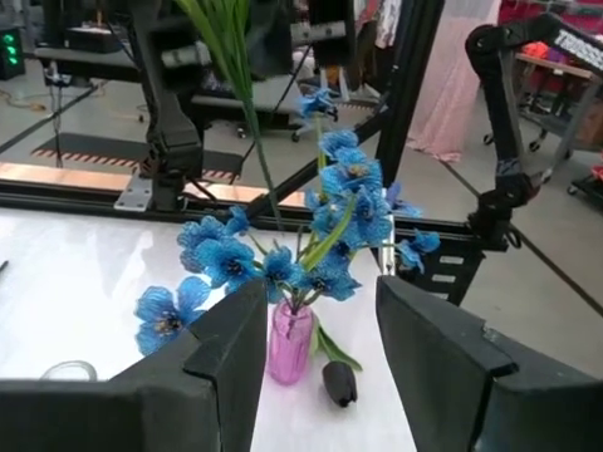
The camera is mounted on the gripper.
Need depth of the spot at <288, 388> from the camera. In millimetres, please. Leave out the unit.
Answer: 437
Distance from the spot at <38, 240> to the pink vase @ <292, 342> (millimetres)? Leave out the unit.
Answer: 431
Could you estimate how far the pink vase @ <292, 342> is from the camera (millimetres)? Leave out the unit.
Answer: 416
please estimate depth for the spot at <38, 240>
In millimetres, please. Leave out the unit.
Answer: 587
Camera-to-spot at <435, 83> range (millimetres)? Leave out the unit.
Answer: 3997
